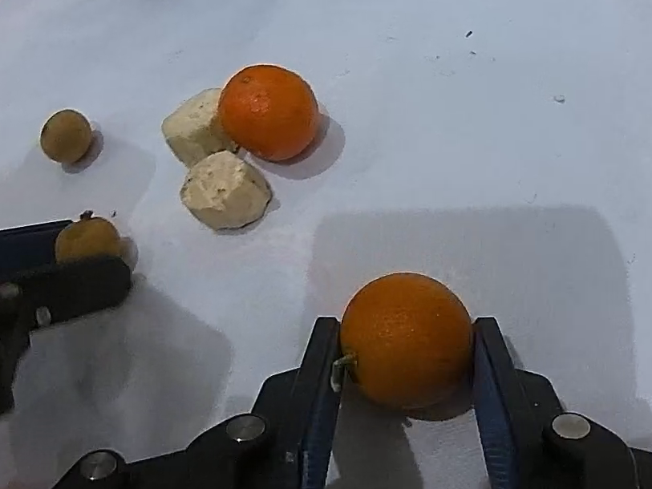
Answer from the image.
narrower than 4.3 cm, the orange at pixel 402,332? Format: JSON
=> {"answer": true}
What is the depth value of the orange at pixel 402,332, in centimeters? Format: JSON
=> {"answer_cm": 10.2}
